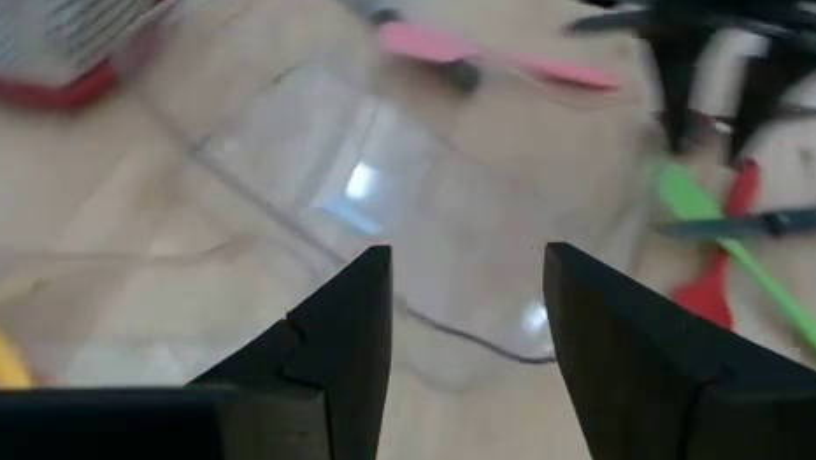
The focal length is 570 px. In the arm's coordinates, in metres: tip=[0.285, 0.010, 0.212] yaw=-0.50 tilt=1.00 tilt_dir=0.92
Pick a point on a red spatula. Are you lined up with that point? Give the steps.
Red spatula: at (701, 297)
Spot straight below the gripper: (330, 457)
Error right in the picture ≈ 0.225 m
Error up in the picture ≈ 0.097 m
Picture right, in the arm's axes = (cos(yaw), sin(yaw)) = (cos(-0.50), sin(-0.50)) = (0.878, -0.479)
Picture up, in the arm's axes = (-sin(yaw), cos(yaw)) = (0.479, 0.878)
Move = error right × picture right + error up × picture up = 0.225 × (0.878, -0.479) + 0.097 × (0.479, 0.878) = (0.244, -0.023) m
Target = tip + move = (0.285, 0.010) + (0.244, -0.023) = (0.529, -0.013) m
Length of the move = √(0.244² + (-0.023)²) = 0.245 m
Lined up (within 0.02 m)? 0.245 ≥ 0.02, so no
